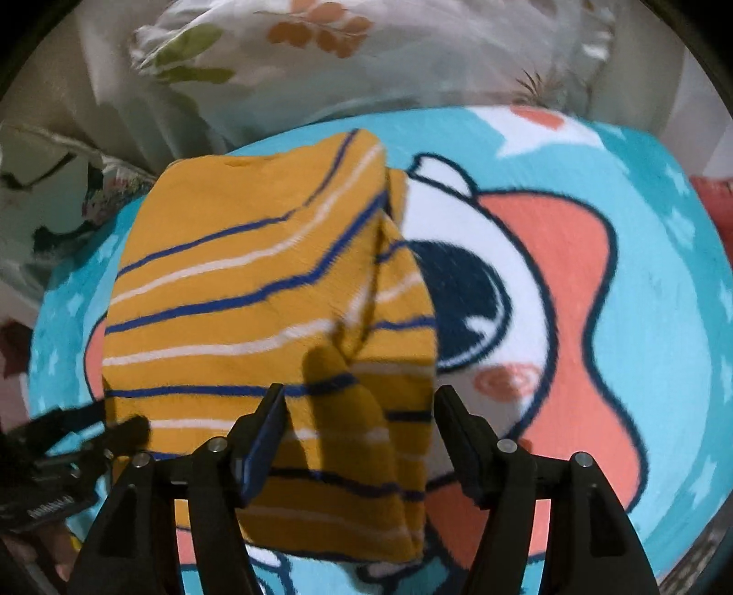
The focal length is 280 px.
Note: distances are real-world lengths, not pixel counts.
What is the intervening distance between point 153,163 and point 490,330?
48.3cm

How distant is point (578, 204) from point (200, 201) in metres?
0.282

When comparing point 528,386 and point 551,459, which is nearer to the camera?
point 551,459

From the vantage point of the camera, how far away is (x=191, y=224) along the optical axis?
15.3 centimetres

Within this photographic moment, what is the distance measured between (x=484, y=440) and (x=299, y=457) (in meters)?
0.074

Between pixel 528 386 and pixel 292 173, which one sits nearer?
pixel 528 386

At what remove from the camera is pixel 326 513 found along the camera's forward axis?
9.5cm

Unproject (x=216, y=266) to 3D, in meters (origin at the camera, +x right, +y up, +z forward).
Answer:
(-0.076, 0.024, 0.132)

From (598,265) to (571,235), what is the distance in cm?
2.9

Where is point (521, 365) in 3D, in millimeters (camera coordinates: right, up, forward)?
(86, -28, 135)

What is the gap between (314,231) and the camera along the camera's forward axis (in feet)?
0.427

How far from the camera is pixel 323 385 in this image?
4.34 inches

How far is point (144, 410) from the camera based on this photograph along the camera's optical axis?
0.118 m

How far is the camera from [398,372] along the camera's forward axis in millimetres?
119

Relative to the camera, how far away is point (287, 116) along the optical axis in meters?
0.237

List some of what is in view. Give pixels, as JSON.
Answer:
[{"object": "leaf-print pillow", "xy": [344, 55]}]

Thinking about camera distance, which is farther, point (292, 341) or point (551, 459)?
point (292, 341)

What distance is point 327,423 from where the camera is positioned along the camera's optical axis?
0.351ft
